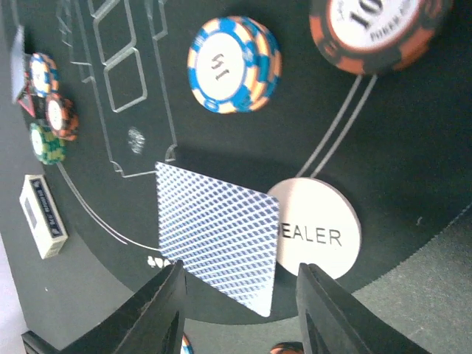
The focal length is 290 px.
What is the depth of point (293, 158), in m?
0.129
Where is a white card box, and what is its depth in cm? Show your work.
Location: (48, 230)
Opposite edges: (26, 174), (57, 254)
Apparent span = sqrt((57 - 26)^2 + (254 - 174)^2) = 86 px
True span ≈ 10.7 cm
Depth = focal length * true span / apparent span = 290 * 10.7 / 86 = 36.1 cm
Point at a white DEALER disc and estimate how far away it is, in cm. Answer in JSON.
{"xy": [318, 221], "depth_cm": 12.2}
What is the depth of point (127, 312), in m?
0.061
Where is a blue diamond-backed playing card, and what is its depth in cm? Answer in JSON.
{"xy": [218, 225], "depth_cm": 14.5}
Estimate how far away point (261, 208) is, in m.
0.126
